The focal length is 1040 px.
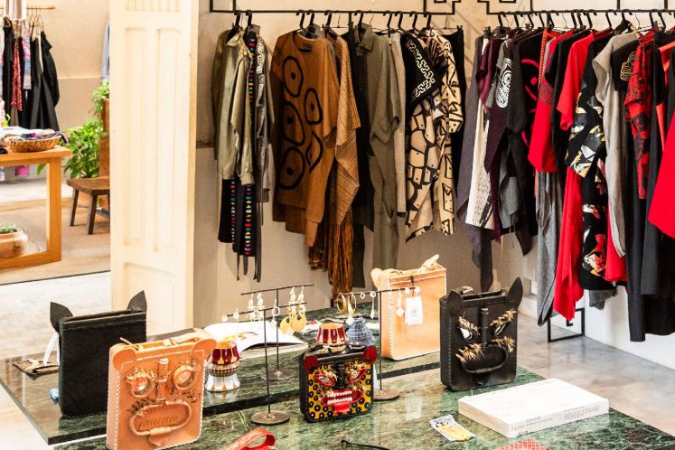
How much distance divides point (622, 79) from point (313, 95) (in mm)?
1416

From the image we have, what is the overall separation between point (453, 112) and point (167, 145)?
138 centimetres

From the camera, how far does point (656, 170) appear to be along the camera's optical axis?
13.1 feet

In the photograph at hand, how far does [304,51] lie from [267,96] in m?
0.28

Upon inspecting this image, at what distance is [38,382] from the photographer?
2.74m

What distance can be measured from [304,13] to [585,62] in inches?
53.4

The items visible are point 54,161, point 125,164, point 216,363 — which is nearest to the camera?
point 216,363

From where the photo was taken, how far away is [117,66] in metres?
4.88

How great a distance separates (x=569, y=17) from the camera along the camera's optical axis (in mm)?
5118

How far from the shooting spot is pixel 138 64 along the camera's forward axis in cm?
488

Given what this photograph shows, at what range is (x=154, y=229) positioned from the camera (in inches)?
194

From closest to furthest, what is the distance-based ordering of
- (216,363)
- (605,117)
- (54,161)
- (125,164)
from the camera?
(216,363), (605,117), (125,164), (54,161)

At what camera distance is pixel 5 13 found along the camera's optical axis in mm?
6486

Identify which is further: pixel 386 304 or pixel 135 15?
pixel 135 15

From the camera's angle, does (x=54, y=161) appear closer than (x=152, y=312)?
No

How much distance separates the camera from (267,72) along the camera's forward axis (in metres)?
4.73

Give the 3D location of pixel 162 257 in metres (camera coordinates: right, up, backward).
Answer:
(-0.82, -0.15, -4.88)

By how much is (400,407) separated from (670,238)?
6.17ft

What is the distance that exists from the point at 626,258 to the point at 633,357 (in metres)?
0.93

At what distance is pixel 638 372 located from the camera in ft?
15.6

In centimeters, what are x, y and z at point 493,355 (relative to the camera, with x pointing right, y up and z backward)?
(41, -34, -274)

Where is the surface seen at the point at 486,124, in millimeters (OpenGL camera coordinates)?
(697, 471, -4882)

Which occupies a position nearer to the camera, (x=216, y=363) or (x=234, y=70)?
(x=216, y=363)
